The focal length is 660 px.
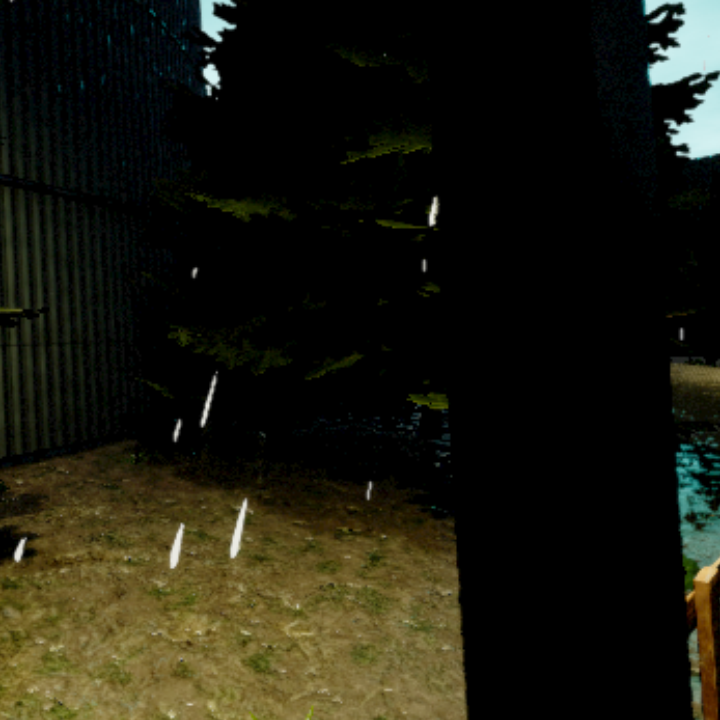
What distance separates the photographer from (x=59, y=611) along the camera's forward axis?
446 centimetres

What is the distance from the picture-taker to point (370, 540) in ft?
19.6

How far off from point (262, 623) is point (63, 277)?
5.23 meters

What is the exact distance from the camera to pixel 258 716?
3.68m

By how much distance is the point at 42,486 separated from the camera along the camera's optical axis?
6.72 meters

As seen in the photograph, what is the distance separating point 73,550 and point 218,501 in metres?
1.59

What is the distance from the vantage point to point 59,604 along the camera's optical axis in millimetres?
4543

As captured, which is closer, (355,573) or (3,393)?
(355,573)

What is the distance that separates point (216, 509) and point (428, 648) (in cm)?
280

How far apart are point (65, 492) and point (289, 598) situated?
9.65ft

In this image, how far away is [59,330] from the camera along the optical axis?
788 cm

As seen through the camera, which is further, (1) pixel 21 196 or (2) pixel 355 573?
(1) pixel 21 196

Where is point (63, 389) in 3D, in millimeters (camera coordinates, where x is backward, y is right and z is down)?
(-7919, -3481, 321)

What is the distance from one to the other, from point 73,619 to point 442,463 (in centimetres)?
489

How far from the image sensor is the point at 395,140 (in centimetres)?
704

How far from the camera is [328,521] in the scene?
20.8 ft

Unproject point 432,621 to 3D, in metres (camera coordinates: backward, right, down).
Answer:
(-4.72, 0.51, 1.81)

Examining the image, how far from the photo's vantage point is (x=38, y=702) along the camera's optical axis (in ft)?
11.7

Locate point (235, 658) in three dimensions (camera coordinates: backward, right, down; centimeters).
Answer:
(-415, -75, 180)

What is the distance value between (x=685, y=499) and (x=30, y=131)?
833 cm
